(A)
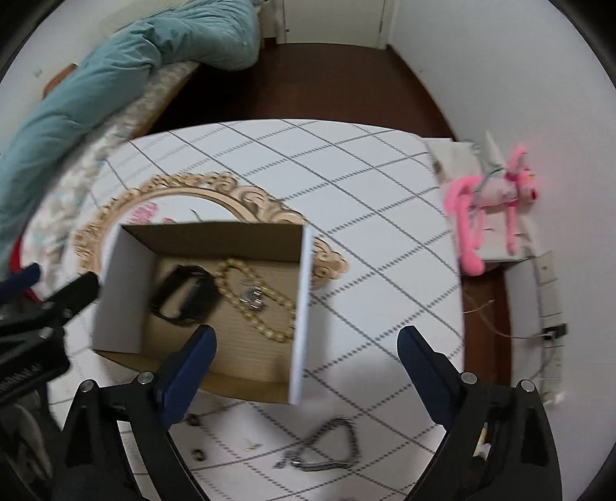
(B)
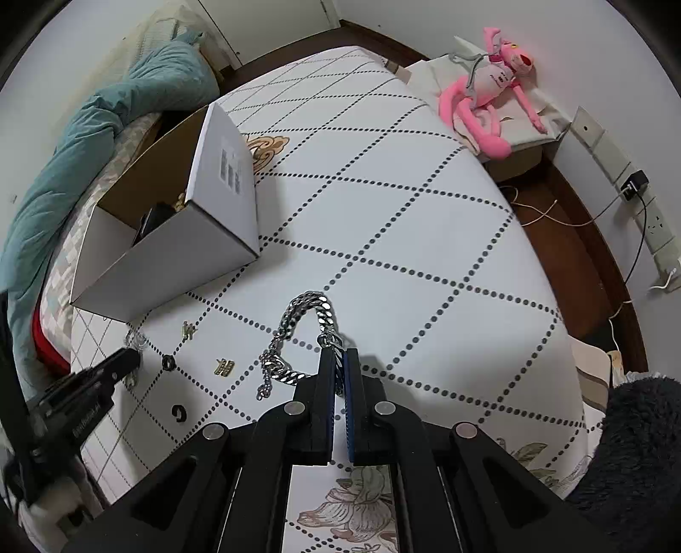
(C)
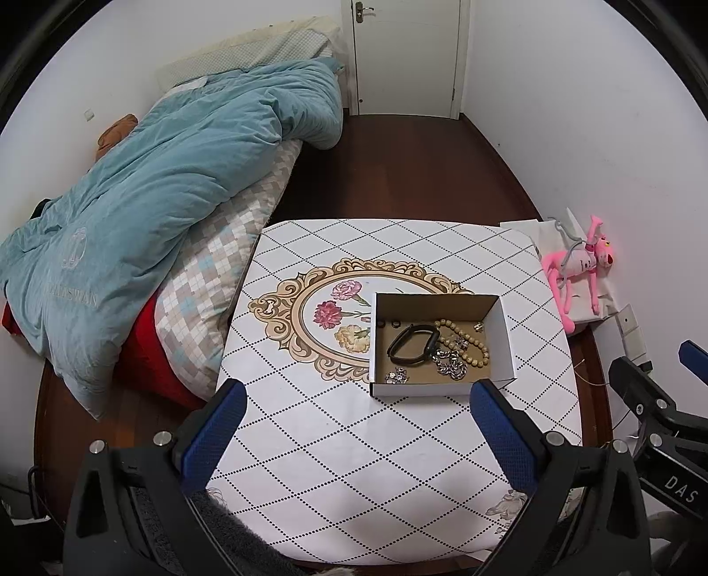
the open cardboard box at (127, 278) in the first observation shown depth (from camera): 184 millimeters
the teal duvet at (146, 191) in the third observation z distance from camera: 349 millimeters
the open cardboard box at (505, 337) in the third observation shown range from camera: 316 millimeters
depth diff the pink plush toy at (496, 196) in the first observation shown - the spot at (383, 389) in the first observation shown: 302 millimeters
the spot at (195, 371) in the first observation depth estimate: 82 millimeters
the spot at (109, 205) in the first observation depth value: 264 millimeters
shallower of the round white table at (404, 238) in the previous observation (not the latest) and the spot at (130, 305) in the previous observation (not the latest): the round white table at (404, 238) in the previous observation (not the latest)
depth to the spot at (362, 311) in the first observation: 215 millimeters
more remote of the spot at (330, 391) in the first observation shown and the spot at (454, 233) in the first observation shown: the spot at (454, 233) in the first observation shown
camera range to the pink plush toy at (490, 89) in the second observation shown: 423 millimeters
